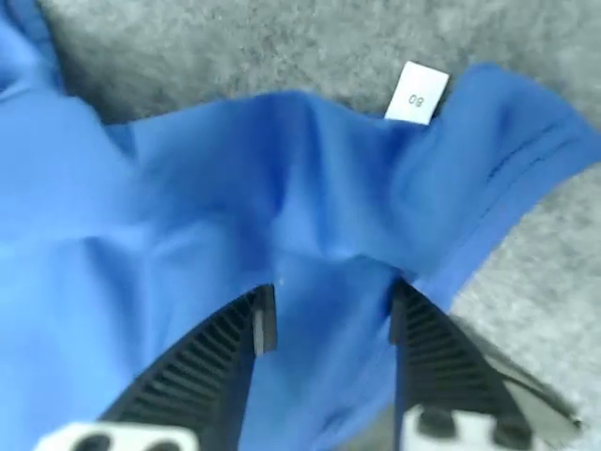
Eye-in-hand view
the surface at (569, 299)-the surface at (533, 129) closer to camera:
The surface at (533, 129).
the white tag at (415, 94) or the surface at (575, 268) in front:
The white tag at (415, 94).
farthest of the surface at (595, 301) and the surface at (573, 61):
The surface at (595, 301).
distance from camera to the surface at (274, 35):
121 millimetres.
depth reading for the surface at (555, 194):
140 millimetres.
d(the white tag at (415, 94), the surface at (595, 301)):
100 millimetres.
